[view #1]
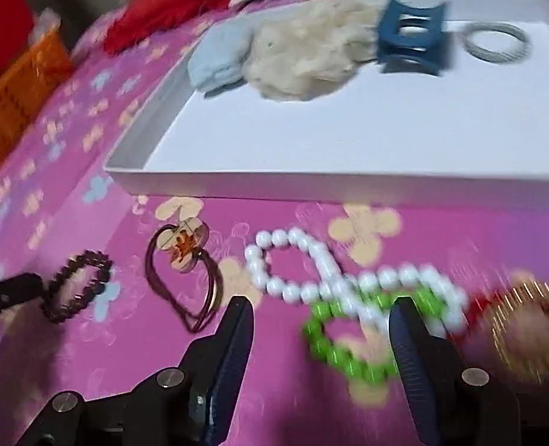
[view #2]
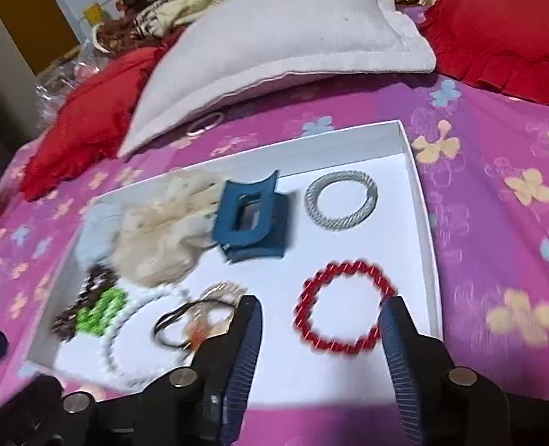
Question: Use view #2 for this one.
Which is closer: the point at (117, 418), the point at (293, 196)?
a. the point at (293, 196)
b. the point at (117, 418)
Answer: b

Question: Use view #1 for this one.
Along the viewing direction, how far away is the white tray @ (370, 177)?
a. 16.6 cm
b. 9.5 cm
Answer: a

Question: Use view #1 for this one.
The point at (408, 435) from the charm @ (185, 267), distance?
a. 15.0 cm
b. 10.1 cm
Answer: a

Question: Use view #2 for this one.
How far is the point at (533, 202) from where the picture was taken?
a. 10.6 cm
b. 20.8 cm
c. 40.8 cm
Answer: b

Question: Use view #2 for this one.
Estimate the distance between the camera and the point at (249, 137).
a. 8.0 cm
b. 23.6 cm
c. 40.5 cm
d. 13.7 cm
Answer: c

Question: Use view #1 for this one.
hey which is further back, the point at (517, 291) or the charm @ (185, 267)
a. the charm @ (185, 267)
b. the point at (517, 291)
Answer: a

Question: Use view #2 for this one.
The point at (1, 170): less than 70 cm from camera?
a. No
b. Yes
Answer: a

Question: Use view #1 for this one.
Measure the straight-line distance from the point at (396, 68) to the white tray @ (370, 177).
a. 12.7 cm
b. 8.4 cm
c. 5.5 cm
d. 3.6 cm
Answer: a

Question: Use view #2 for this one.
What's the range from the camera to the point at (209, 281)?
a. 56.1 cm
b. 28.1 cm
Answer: b

